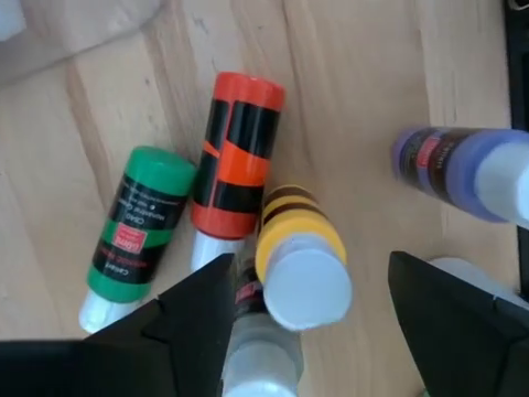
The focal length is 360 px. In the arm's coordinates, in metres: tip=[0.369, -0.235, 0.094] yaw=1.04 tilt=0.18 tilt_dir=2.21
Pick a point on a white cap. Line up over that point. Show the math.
White cap: pixel (297, 259)
Going straight down, the gripper lands at: (310, 264)
Offset right in the image ~ -0.004 m
Offset up in the image ~ 0.003 m
Image right, in the arm's axes = (cos(yaw), sin(yaw)) = (cos(1.04), sin(1.04)) = (0.506, 0.862)
Image up, in the arm's axes = (-sin(yaw), cos(yaw)) = (-0.862, 0.506)
Move = offset right * image right + offset up * image up = -0.004 * (0.506, 0.862) + 0.003 * (-0.862, 0.506) = (-0.005, -0.002) m
Target = tip + move = (0.369, -0.235) + (-0.005, -0.002) = (0.364, -0.237) m
Length of the move = sqrt((-0.005)**2 + (-0.002)**2) = 0.005 m
Already lined up (within 0.02 m)? 0.005 < 0.02, so yes
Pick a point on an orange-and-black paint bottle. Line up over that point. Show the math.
Orange-and-black paint bottle: pixel (236, 154)
Going straight down, the gripper lands at: (310, 264)
Offset right in the image ~ -0.024 m
Offset up in the image ~ 0.031 m
Image right, in the arm's axes = (cos(yaw), sin(yaw)) = (cos(1.04), sin(1.04)) = (0.506, 0.862)
Image up, in the arm's axes = (-sin(yaw), cos(yaw)) = (-0.862, 0.506)
Move = offset right * image right + offset up * image up = -0.024 * (0.506, 0.862) + 0.031 * (-0.862, 0.506) = (-0.039, -0.005) m
Target = tip + move = (0.369, -0.235) + (-0.039, -0.005) = (0.330, -0.240) m
Length of the move = sqrt((-0.039)**2 + (-0.005)**2) = 0.039 m
Already lined up (within 0.02 m)? 0.039 >= 0.02, so no
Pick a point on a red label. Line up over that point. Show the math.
Red label: pixel (131, 235)
Going straight down, the gripper lands at: (310, 264)
Offset right in the image ~ -0.073 m
Offset up in the image ~ -0.006 m, after correcting for the viewing angle (in raw pixels, the point is above the landing spot)
Image right, in the arm's axes = (cos(yaw), sin(yaw)) = (cos(1.04), sin(1.04)) = (0.506, 0.862)
Image up, in the arm's axes = (-sin(yaw), cos(yaw)) = (-0.862, 0.506)
Move = offset right * image right + offset up * image up = -0.073 * (0.506, 0.862) + (-0.006) * (-0.862, 0.506) = (-0.032, -0.066) m
Target = tip + move = (0.369, -0.235) + (-0.032, -0.066) = (0.337, -0.301) m
Length of the move = sqrt((-0.032)**2 + (-0.066)**2) = 0.073 m
Already lined up (within 0.02 m)? 0.073 >= 0.02, so no
